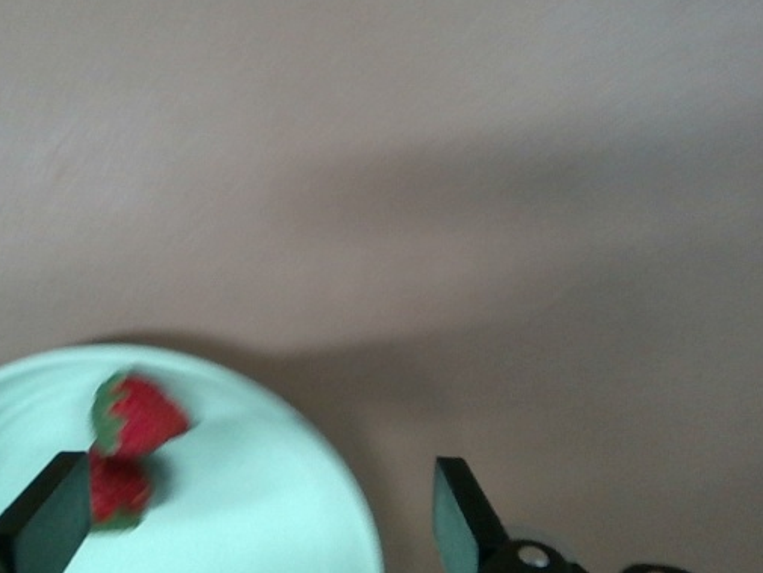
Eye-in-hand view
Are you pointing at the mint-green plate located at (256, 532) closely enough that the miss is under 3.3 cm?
No.
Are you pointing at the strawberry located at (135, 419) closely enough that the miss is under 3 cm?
No.
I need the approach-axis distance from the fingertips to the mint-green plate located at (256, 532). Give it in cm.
7.1 cm.
